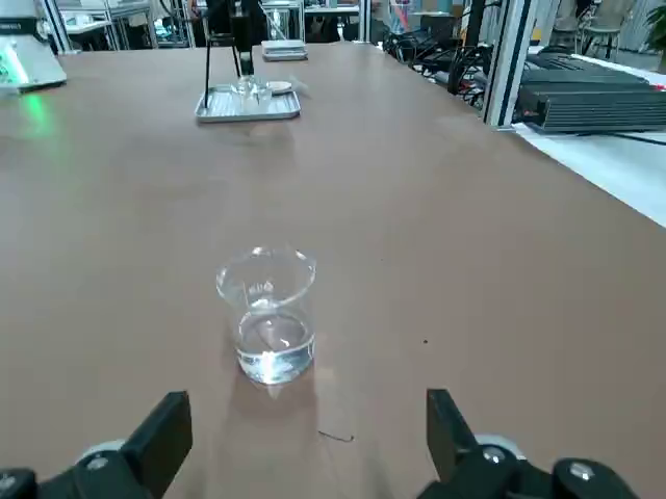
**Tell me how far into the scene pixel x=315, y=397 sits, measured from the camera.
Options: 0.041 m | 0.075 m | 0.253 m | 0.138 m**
0.253 m

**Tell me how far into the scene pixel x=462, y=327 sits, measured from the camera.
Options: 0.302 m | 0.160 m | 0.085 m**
0.302 m

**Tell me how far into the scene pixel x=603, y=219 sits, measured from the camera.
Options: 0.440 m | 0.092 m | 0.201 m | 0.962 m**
0.440 m

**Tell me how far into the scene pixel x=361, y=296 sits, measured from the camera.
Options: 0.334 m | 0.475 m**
0.334 m

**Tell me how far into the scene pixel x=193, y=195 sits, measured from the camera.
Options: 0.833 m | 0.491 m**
0.491 m

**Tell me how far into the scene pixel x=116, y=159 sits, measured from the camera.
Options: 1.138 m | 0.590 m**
0.590 m

